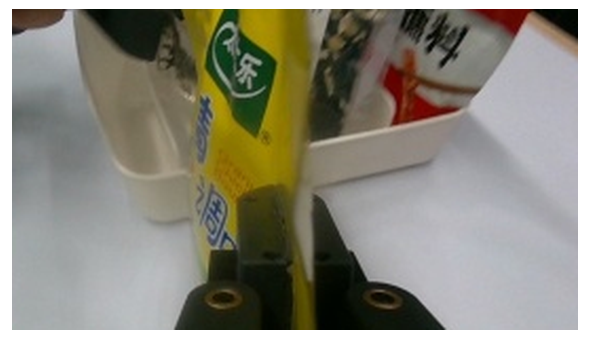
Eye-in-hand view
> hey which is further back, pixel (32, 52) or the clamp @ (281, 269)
pixel (32, 52)
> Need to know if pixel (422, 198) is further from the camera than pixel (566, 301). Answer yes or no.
yes
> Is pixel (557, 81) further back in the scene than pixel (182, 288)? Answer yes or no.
yes
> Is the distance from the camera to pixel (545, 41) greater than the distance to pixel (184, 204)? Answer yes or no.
yes
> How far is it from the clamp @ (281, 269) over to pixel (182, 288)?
19.1 centimeters
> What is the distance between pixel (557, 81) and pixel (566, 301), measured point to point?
22.5 centimeters
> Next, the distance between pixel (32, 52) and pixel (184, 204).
25.7 centimeters
